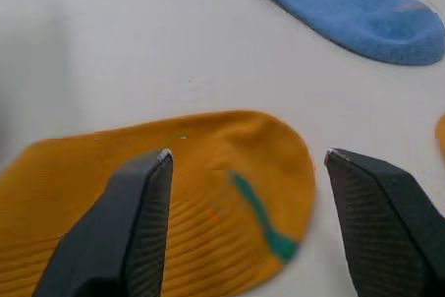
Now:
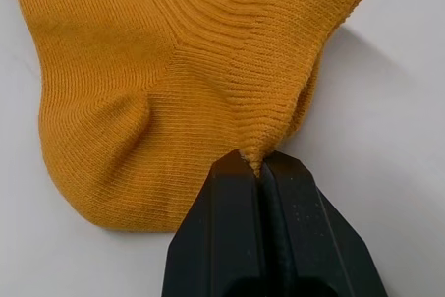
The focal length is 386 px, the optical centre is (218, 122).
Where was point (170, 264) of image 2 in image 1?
on the gripper
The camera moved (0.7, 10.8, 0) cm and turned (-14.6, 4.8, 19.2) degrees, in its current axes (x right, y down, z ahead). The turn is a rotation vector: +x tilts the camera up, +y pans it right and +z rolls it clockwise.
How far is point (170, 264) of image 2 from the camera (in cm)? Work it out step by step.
In image 1: it moves with the camera, so can't triangulate
Estimated depth ~ 6.2 cm
